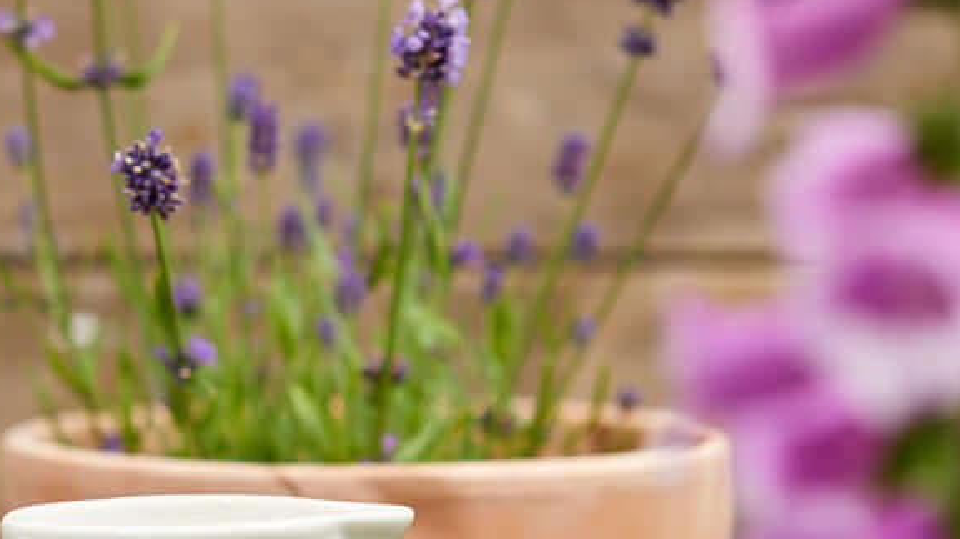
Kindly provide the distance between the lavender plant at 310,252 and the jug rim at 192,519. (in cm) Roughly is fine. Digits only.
26
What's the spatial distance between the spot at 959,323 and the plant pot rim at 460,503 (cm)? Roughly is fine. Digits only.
36
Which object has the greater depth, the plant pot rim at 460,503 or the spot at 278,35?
spot at 278,35
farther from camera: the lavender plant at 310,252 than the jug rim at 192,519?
Yes.
